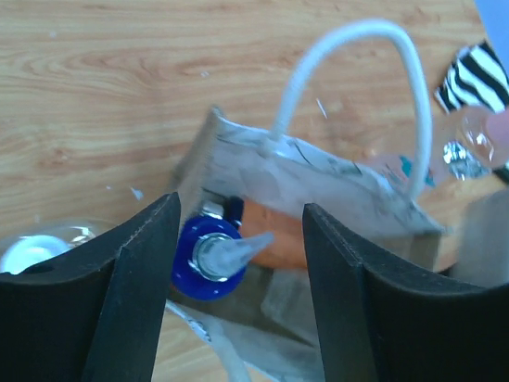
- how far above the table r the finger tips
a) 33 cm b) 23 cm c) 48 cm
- b
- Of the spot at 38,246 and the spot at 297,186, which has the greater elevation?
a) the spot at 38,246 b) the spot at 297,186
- a
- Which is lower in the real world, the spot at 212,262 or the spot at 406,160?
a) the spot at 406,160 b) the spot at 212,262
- a
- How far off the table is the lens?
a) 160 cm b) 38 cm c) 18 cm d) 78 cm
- b
